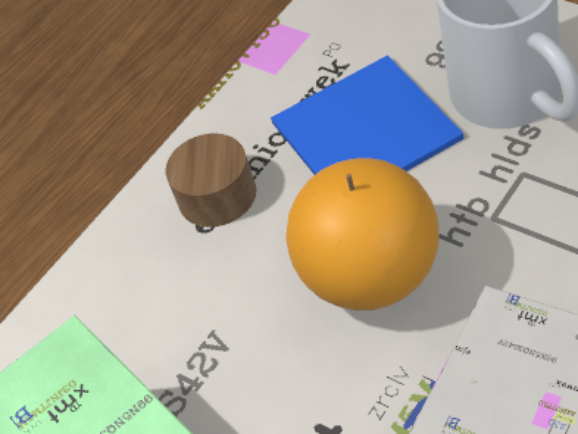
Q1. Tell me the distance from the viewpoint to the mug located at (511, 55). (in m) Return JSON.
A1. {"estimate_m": 0.667}

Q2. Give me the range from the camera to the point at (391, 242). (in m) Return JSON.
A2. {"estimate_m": 0.602}

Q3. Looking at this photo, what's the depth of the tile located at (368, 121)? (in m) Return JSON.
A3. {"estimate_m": 0.729}

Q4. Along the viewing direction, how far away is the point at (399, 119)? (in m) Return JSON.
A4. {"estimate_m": 0.725}

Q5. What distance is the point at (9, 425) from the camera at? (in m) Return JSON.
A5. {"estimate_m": 0.565}

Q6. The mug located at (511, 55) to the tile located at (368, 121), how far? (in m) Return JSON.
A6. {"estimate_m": 0.101}

